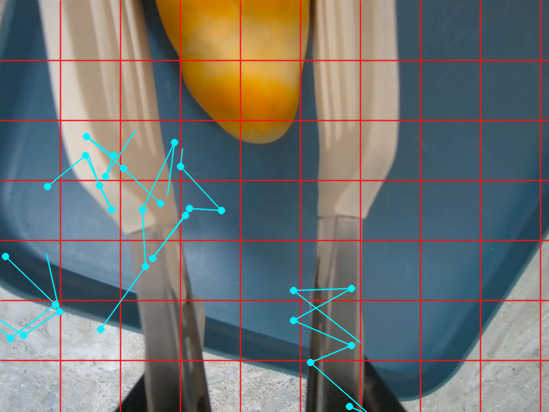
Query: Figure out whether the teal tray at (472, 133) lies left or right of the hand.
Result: Pretty sure it's right.
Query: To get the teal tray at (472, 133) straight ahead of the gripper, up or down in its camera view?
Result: Up in the wrist-cam view.
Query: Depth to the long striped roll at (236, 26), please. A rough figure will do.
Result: Estimated at 8 centimetres.
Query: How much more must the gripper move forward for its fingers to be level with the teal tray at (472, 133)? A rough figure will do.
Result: 8 centimetres more.
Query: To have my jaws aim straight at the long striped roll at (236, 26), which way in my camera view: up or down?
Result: Head up to aim at the long striped roll at (236, 26).
